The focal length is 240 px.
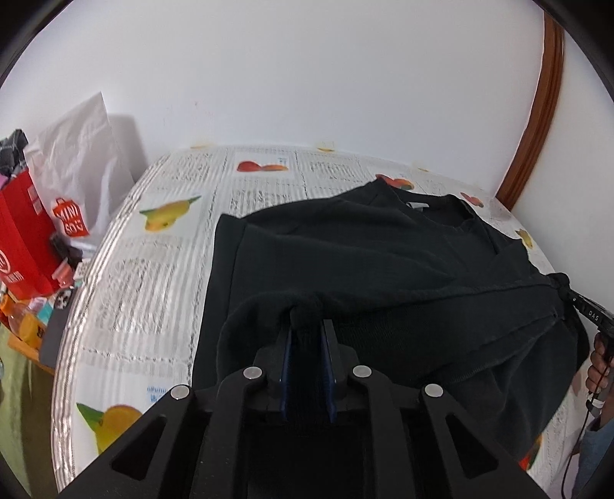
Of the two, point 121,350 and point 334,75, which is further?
point 334,75

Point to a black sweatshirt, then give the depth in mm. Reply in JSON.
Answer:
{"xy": [368, 246], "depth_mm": 239}

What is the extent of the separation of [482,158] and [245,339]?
714mm

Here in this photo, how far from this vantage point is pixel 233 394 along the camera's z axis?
64mm

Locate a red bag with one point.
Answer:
[19,238]

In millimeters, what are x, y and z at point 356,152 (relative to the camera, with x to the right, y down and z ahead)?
(113, -235, 447)

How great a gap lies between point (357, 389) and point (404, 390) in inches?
0.70

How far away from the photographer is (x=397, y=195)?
1.049 ft

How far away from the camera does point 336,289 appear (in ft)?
0.643

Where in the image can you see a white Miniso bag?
(77, 161)

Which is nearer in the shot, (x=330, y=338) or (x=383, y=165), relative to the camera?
(x=330, y=338)

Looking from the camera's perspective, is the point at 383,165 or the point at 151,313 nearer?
the point at 151,313

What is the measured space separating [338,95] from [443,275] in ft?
1.185

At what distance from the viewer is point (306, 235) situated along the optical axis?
0.775 ft

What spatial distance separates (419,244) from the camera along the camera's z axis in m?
0.260

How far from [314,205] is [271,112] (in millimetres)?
255

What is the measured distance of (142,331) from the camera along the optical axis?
15.5 centimetres

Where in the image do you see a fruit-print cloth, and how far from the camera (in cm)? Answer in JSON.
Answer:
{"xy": [161, 269], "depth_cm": 19.7}

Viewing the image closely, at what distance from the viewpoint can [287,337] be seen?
0.105 metres

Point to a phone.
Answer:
[56,330]

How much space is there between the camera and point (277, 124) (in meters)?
0.386

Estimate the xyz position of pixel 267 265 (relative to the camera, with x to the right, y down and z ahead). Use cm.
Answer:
(-2.8, 0.1, 19.1)
